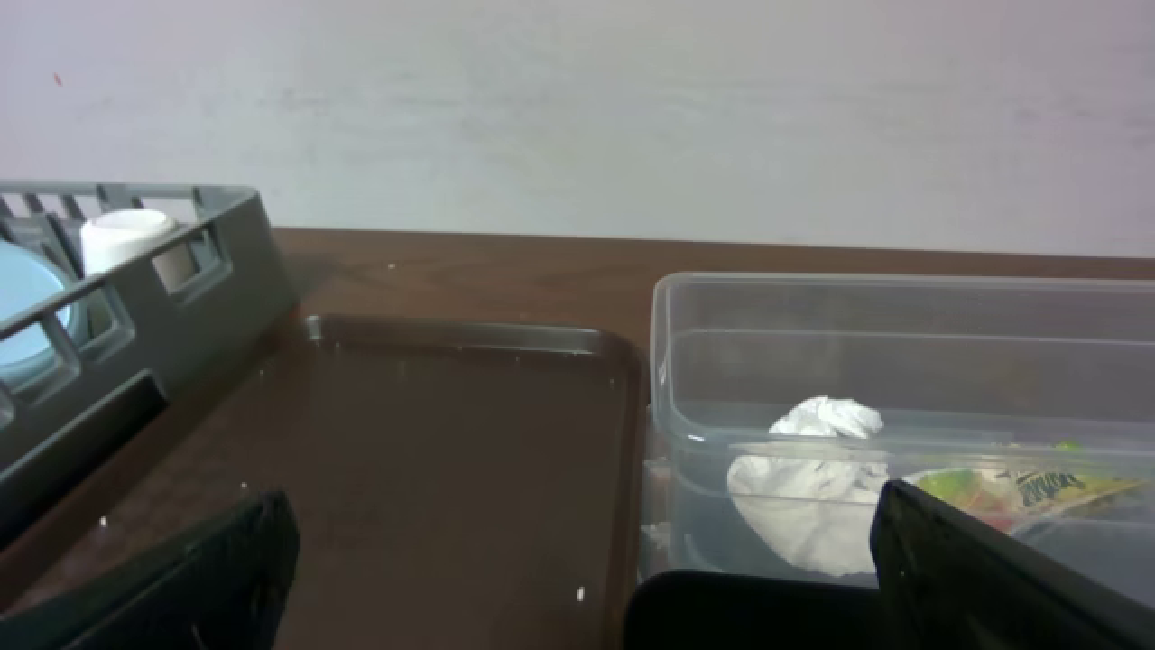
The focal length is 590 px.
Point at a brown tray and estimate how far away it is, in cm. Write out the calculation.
Location: (443, 434)
Edge pixels: (94, 475), (638, 494)
Size in pixels = √((638 − 94)² + (494 − 475)²) = 544 px
Actual size ≈ 30.6 cm
Distance = focal length × actual size ÷ size in pixels = 590 × 30.6 ÷ 544 = 33.2 cm
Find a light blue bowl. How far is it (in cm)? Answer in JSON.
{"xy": [33, 280], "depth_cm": 34.1}
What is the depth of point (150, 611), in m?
0.067
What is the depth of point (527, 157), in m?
0.593
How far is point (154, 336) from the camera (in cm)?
37.7
